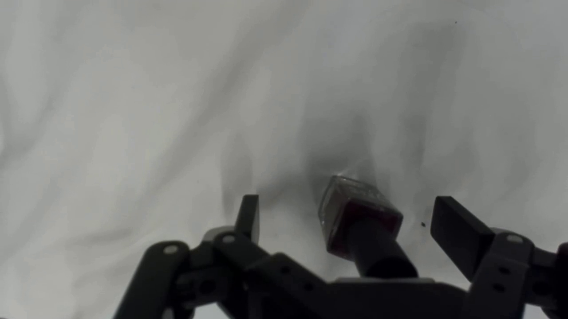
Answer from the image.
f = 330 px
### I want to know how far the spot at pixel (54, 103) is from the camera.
The spot at pixel (54, 103) sits about 17.3 centimeters away.

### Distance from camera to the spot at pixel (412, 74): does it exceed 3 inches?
yes

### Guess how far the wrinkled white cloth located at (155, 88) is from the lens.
Looks like 17.0 centimeters.

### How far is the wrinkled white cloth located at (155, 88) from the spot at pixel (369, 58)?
They're about 11.2 centimeters apart.

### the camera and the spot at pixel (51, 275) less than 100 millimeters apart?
no

